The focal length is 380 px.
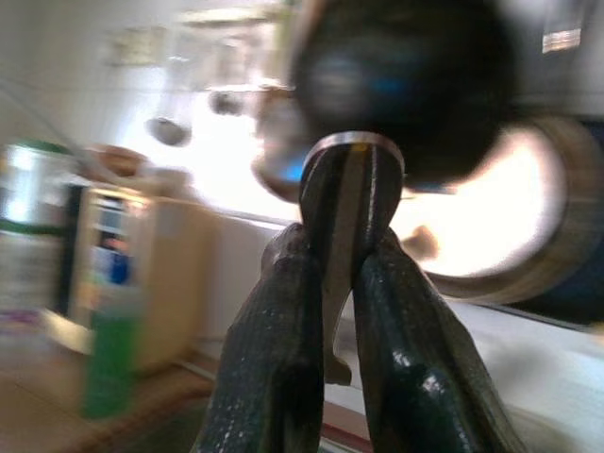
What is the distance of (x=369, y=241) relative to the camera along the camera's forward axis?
0.280 ft

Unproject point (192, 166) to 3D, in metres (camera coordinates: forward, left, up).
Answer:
(0.753, 0.215, 0.107)

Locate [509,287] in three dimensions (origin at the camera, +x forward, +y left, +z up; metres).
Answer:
(0.465, -0.254, -0.082)

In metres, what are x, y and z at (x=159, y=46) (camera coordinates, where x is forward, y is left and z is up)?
(0.795, 0.294, 0.362)

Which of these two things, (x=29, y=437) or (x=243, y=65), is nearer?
(x=29, y=437)

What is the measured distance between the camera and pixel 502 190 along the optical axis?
1.462ft

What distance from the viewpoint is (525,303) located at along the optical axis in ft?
1.569

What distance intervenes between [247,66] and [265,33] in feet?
0.214

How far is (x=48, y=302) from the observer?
0.723m

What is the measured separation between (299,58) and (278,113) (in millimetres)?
81

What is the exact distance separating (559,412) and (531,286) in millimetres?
181

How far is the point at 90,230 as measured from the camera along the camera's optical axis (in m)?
0.606

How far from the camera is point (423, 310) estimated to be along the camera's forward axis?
65mm

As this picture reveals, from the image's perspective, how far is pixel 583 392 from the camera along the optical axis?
16.98 inches

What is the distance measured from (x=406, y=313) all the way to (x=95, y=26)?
1.055 meters

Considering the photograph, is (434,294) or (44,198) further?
(44,198)

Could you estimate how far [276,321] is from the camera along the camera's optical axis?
0.203 ft

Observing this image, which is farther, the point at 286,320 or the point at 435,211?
the point at 435,211

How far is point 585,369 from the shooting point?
0.434m

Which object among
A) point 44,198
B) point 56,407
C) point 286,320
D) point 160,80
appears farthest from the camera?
point 160,80

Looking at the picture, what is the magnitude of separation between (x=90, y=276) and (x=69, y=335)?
110 millimetres

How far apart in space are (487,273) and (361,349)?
436 millimetres

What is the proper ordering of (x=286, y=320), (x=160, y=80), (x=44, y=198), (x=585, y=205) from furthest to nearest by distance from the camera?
(x=160, y=80) > (x=44, y=198) > (x=585, y=205) > (x=286, y=320)
